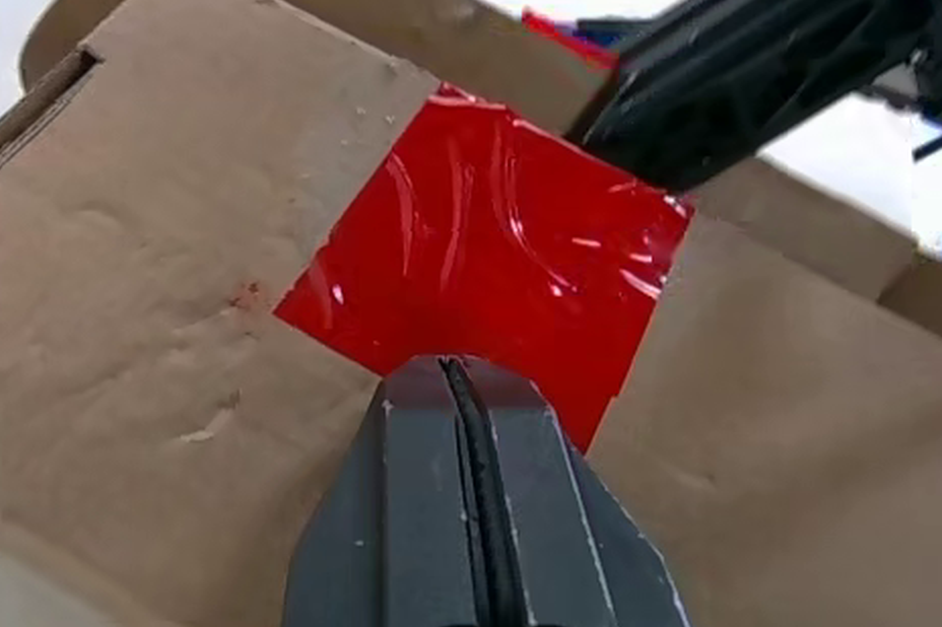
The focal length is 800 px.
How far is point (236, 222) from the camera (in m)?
0.114
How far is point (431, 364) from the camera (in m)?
0.092
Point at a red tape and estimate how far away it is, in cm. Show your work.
Location: (488, 258)
Edges: (357, 196), (639, 346)
Size in pixels = √((639 − 357)² + (346 − 196)²) = 319 px
Physical size ≈ 4.6 cm
Depth = focal length × physical size / size in pixels = 800 × 4.6 / 319 = 11.5 cm
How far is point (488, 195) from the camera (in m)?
0.119
